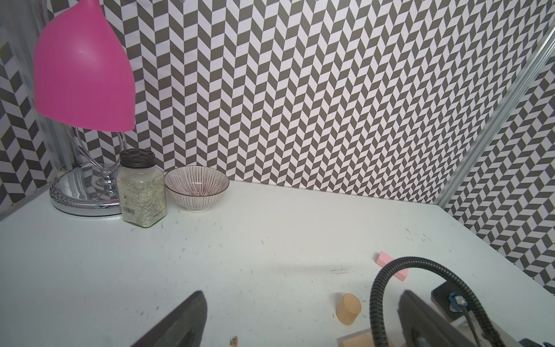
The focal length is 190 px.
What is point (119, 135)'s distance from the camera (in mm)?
316

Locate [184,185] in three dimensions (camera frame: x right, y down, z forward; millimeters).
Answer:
(-241, -9, 407)

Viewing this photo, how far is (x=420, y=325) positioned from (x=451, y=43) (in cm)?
73.8

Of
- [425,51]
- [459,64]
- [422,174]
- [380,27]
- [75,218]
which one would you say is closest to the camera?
[75,218]

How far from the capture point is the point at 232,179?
56.9 centimetres

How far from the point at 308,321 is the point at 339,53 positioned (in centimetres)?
54.7

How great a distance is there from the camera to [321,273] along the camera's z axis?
356mm

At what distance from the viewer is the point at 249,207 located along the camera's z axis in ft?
1.496

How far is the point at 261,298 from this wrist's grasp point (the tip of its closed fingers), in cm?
22.3

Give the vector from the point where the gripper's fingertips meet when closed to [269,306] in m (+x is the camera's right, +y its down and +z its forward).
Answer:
(-0.041, 0.106, 0.187)

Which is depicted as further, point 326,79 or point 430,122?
point 430,122

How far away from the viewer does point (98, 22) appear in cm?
20.0

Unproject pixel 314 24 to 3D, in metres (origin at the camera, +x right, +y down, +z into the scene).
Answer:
(0.038, -0.355, 0.443)

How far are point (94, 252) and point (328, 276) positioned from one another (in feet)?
1.187

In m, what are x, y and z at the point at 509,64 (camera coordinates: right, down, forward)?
(0.672, -0.382, 0.622)

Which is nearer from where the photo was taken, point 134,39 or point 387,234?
point 134,39

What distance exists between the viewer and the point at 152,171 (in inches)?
12.08

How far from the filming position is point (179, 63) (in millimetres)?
407

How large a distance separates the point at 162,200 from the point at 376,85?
0.590 meters

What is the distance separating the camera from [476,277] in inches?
18.85

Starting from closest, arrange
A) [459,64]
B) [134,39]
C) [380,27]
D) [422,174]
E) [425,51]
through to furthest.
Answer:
[134,39]
[380,27]
[425,51]
[459,64]
[422,174]

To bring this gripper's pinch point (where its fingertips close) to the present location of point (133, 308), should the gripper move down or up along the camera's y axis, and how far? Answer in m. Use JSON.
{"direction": "down", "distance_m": 0.082}

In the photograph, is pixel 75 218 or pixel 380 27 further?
pixel 380 27

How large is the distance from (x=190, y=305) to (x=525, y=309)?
683 millimetres

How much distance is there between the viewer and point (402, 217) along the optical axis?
0.643 m

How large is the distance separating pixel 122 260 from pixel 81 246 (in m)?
0.062

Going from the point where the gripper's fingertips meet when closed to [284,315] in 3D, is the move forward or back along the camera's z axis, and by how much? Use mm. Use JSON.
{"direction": "forward", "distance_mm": 181}
